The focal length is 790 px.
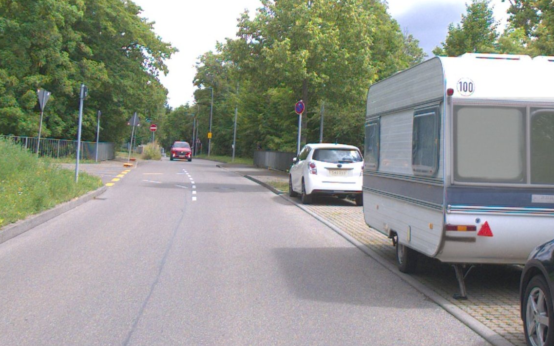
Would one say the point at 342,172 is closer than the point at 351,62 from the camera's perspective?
Yes

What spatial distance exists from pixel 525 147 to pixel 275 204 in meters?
13.8

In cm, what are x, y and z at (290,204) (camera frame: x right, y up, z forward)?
(37, -82, 2159)

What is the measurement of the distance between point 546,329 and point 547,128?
110 inches

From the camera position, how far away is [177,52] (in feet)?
183

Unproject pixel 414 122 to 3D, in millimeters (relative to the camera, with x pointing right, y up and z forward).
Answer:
(1629, 570, 9323)

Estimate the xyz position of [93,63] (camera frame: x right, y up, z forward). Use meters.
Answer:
(-10.36, 5.90, 44.40)

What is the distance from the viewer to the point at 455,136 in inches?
310

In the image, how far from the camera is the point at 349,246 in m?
12.7

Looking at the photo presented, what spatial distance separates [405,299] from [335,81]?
2101 cm

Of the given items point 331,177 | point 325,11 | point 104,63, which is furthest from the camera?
point 104,63

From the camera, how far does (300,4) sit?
27.8 meters

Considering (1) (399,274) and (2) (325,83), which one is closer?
(1) (399,274)

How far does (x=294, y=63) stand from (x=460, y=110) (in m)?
19.1

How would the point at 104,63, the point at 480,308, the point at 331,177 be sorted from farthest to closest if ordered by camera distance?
1. the point at 104,63
2. the point at 331,177
3. the point at 480,308

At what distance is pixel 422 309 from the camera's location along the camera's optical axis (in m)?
7.82

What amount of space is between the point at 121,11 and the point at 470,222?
42111 mm

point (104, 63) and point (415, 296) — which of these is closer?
point (415, 296)

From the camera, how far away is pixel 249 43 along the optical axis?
2817cm

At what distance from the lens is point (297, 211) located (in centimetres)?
1921

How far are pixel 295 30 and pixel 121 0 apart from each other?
25.2m

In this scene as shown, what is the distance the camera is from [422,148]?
9061 millimetres

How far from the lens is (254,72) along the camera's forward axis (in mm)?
28247
